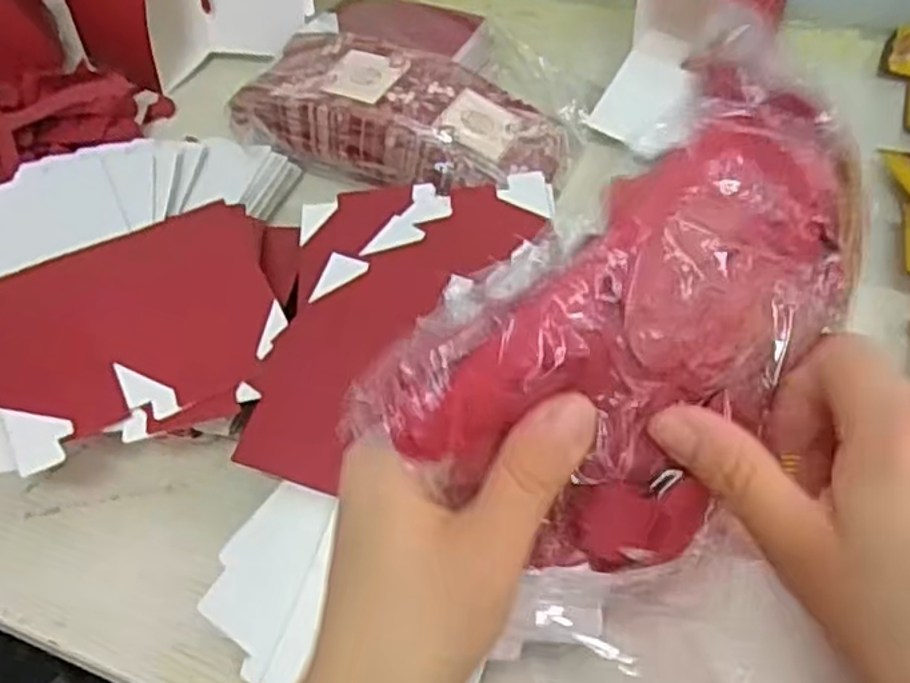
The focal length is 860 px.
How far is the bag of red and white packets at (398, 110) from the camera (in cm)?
65.6
